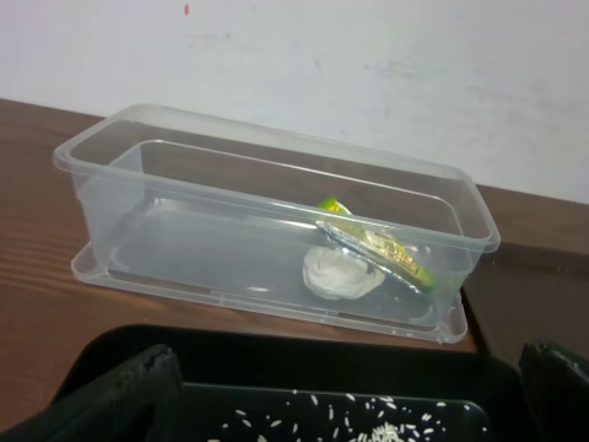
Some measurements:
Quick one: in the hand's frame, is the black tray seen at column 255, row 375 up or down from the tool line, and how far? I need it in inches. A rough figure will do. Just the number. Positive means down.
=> 5
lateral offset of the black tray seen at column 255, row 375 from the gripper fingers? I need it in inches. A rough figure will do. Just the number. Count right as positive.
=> -2
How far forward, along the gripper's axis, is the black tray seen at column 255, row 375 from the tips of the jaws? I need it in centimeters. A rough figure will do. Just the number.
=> 12
